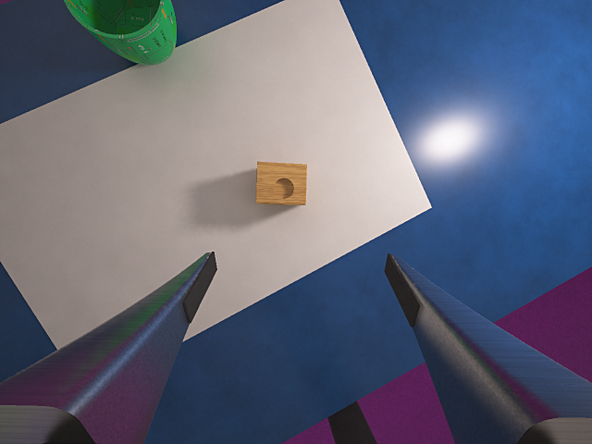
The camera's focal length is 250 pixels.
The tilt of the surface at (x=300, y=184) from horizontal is 0°.
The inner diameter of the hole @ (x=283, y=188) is 0.028m.
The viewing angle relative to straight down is 7°.
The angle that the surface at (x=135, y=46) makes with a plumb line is 3°.
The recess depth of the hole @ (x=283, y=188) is 0.007m.
